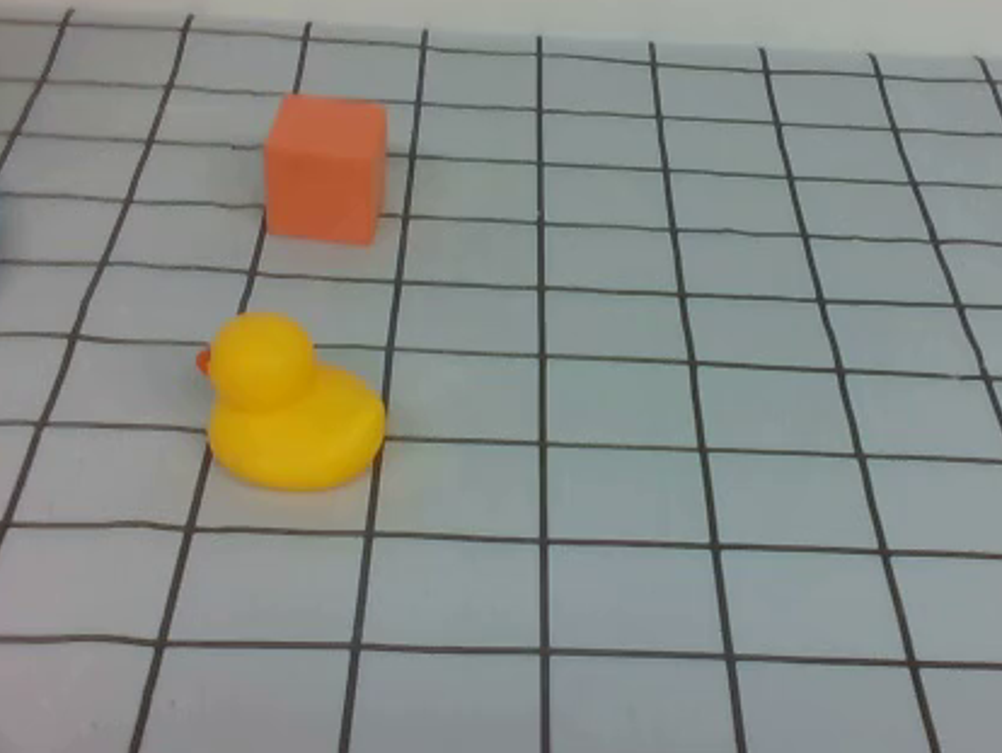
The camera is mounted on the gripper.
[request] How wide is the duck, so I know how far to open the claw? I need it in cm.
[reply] 5.0
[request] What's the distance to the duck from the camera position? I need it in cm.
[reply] 38.6
